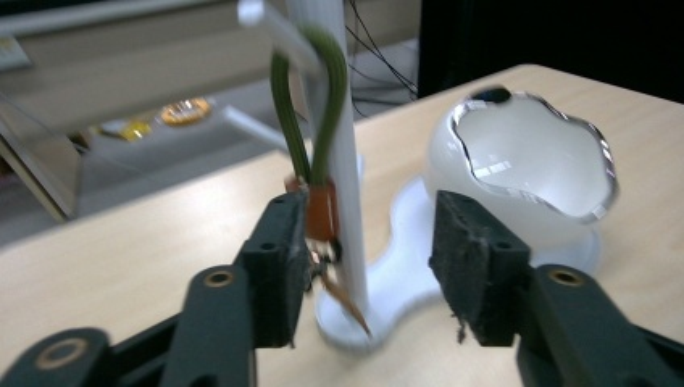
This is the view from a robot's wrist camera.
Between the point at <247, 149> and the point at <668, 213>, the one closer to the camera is the point at <668, 213>.
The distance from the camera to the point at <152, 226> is 35.6 centimeters.
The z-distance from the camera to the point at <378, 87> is 214.1 centimeters.
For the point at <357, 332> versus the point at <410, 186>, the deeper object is the point at <410, 186>.
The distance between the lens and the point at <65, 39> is 111.6 centimeters.
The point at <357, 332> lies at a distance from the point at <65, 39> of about 139.1 centimeters.
